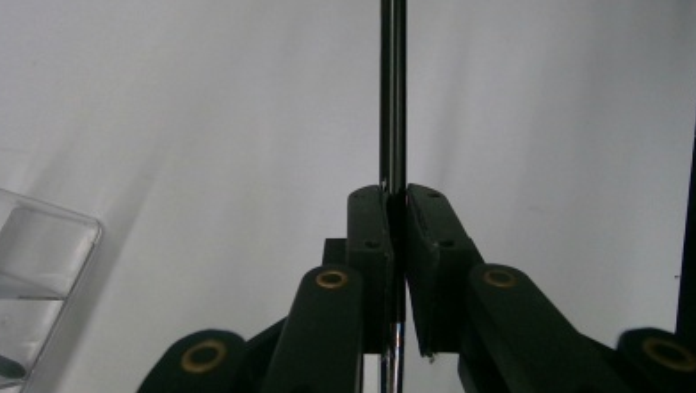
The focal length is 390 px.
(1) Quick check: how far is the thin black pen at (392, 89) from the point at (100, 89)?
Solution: 0.226 meters
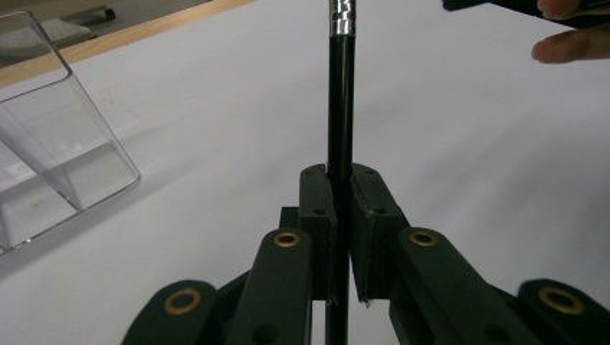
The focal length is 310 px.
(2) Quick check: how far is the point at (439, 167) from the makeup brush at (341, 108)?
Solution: 0.171 meters
